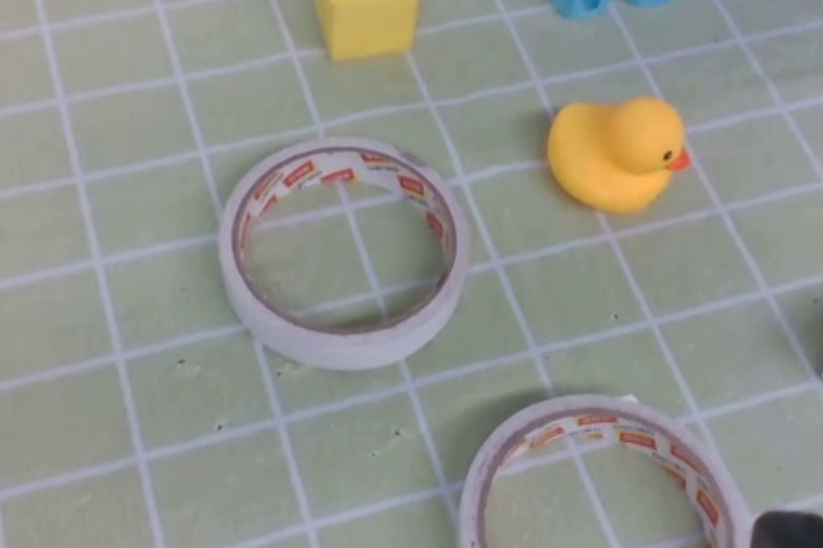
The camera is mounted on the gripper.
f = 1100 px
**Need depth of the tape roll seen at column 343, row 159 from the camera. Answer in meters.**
~0.475 m

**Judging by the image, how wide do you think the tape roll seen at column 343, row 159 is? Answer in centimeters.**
~10.0 cm

